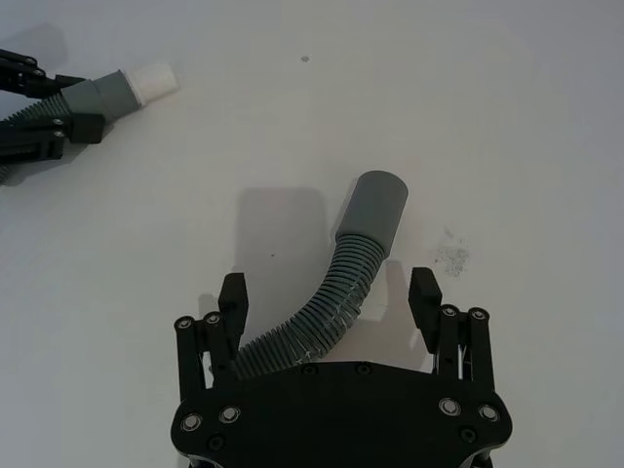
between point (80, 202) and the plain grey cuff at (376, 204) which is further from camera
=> point (80, 202)
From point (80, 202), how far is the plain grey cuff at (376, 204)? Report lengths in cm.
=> 16.0 centimeters
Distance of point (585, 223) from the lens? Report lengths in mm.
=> 190 millimeters
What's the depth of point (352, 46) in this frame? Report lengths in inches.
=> 9.8 inches
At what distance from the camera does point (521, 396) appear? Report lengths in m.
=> 0.162 meters
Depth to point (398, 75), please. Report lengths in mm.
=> 236 millimeters
